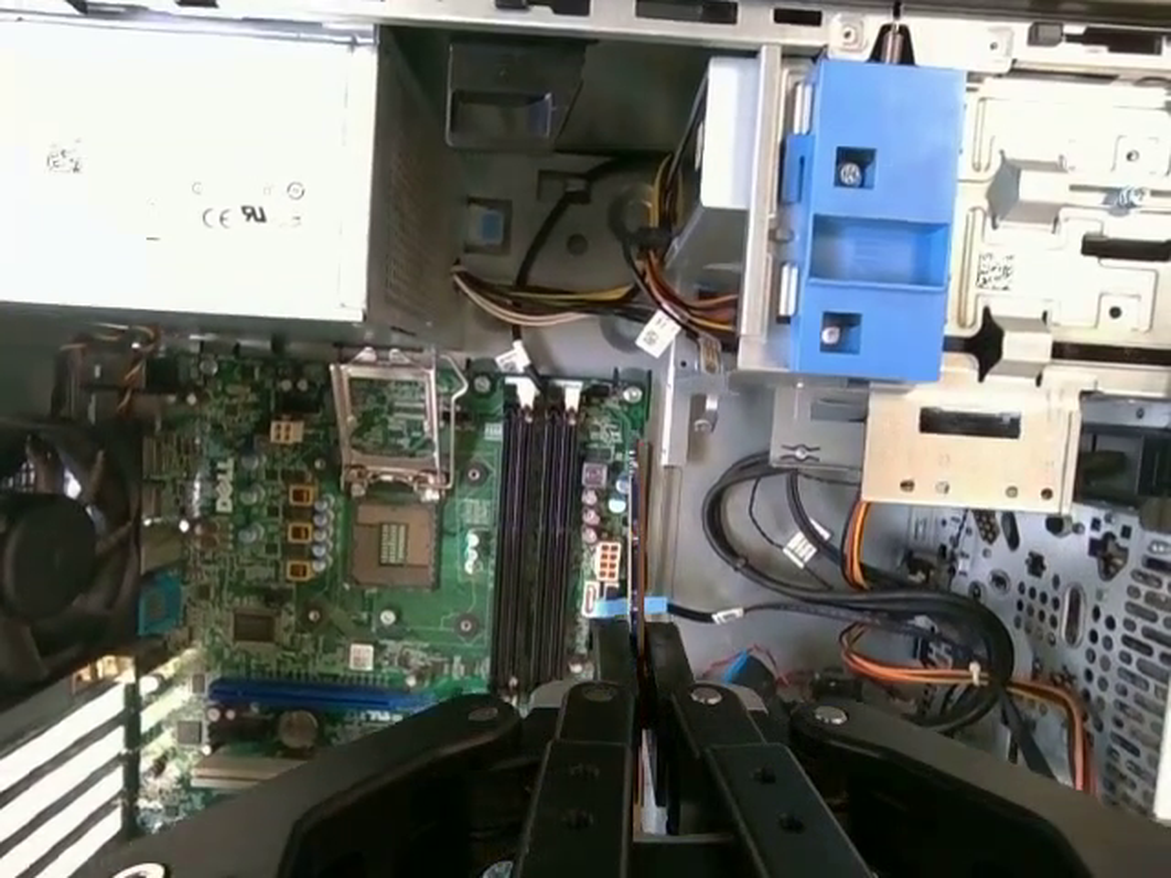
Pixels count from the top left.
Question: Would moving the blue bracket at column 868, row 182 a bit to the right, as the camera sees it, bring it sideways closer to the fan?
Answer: no

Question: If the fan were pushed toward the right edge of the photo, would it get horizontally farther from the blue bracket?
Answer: no

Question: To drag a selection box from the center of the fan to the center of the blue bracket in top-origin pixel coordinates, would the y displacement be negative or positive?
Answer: negative

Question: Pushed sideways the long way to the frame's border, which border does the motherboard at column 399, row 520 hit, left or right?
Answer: right

